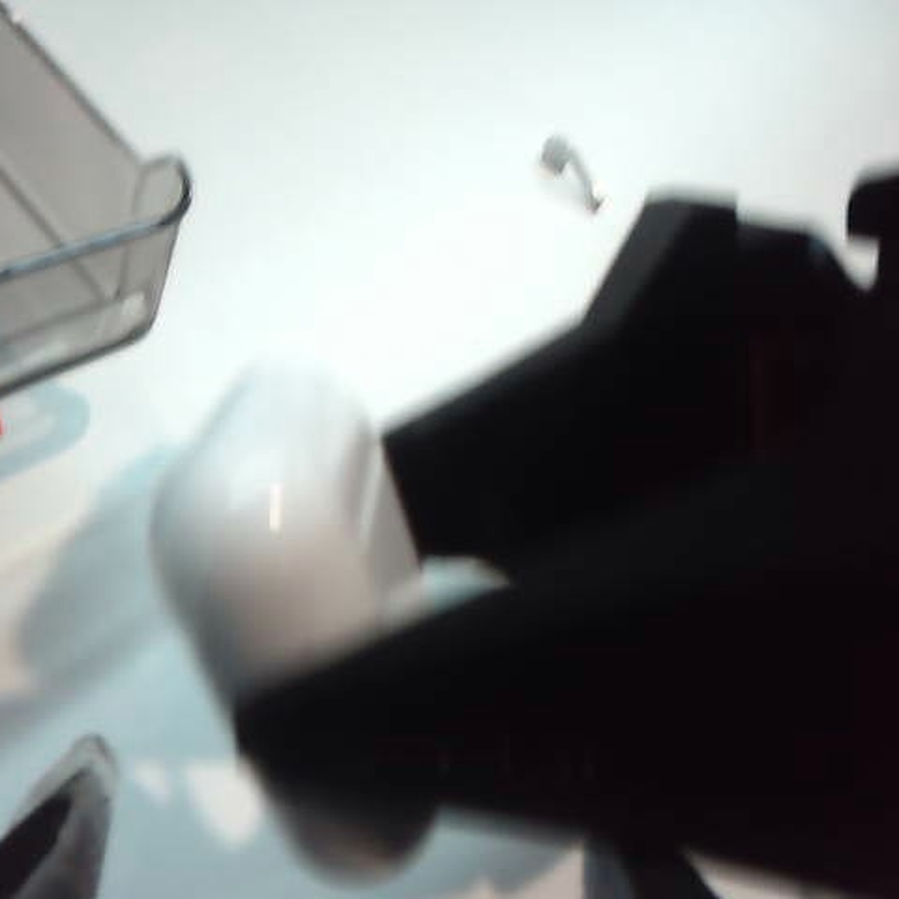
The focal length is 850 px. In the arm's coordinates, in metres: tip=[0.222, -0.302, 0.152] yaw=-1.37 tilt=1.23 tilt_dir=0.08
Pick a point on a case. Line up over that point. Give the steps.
Case: pixel (283, 544)
Where the gripper would land: (337, 792)
Error right in the picture ≈ -0.013 m
Error up in the picture ≈ 0.011 m
Picture right, in the arm's axes = (cos(yaw), sin(yaw)) = (cos(-1.37), sin(-1.37)) = (0.199, -0.980)
Picture up, in the arm's axes = (-sin(yaw), cos(yaw)) = (0.980, 0.199)
Move = error right × picture right + error up × picture up = -0.013 × (0.199, -0.980) + 0.011 × (0.980, 0.199) = (0.008, 0.015) m
New position = tip + move = (0.222, -0.302) + (0.008, 0.015) = (0.230, -0.287) m
Length of the move = √(0.008² + 0.015²) = 0.017 m
Lined up before moving (within 0.02 m)? 0.017 < 0.02, so yes
